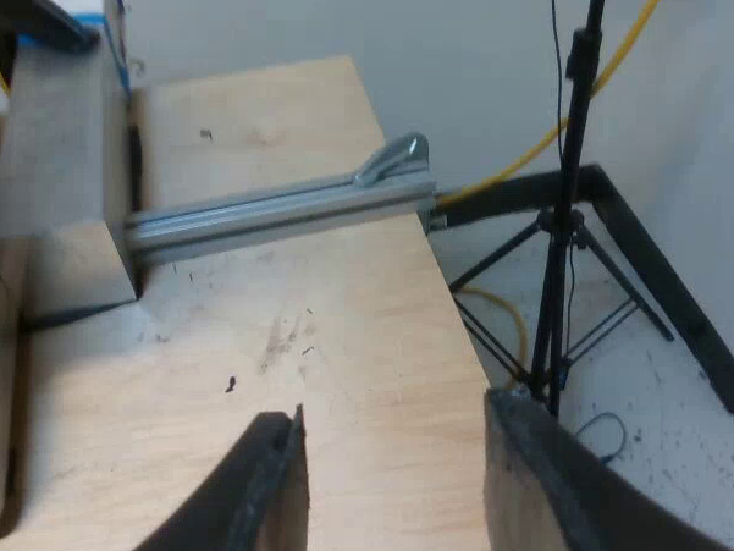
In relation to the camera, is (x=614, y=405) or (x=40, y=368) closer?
(x=40, y=368)

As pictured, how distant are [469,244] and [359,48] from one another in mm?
573

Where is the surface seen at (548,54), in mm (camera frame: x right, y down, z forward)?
(336, -408, 1389)

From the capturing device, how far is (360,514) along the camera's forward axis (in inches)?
16.48

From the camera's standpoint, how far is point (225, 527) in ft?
0.286

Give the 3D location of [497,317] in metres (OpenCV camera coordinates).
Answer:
(0.275, 0.087, 1.564)

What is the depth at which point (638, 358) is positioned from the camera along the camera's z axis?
1.459 m

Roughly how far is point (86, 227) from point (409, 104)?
0.985 meters

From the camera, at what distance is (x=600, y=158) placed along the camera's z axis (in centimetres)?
172.7

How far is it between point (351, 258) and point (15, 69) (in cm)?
33.9

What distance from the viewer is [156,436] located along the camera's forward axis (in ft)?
1.533

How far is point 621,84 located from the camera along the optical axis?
1.559 meters

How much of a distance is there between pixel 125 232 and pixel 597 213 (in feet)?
4.692

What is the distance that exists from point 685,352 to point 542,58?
634 mm

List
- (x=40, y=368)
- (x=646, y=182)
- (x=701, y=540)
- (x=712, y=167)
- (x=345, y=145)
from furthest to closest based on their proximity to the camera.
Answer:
(x=646, y=182)
(x=712, y=167)
(x=345, y=145)
(x=40, y=368)
(x=701, y=540)

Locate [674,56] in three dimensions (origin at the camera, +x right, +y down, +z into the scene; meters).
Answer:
(0.550, -0.391, 1.345)

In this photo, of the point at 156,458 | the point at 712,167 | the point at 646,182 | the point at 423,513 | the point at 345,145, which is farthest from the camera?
the point at 646,182

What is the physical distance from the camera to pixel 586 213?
5.900 ft

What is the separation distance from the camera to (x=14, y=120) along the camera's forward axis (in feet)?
1.927

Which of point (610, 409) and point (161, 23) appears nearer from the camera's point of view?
point (161, 23)

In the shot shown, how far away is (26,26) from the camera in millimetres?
651

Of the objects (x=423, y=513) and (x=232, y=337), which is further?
(x=232, y=337)

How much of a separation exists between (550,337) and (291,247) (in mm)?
774
